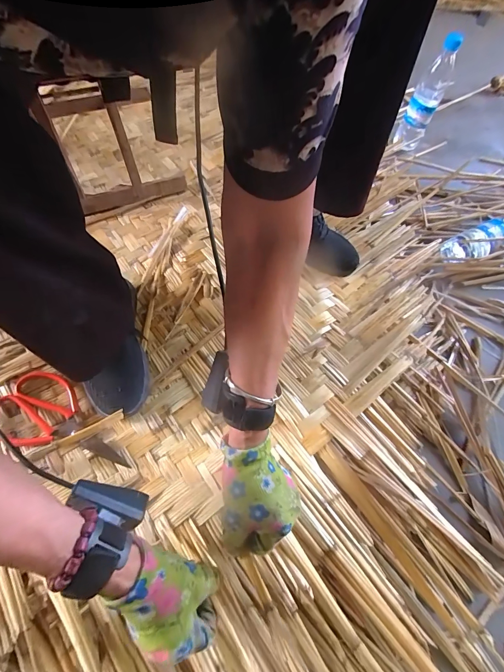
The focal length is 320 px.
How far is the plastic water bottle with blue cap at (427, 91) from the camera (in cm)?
76.1
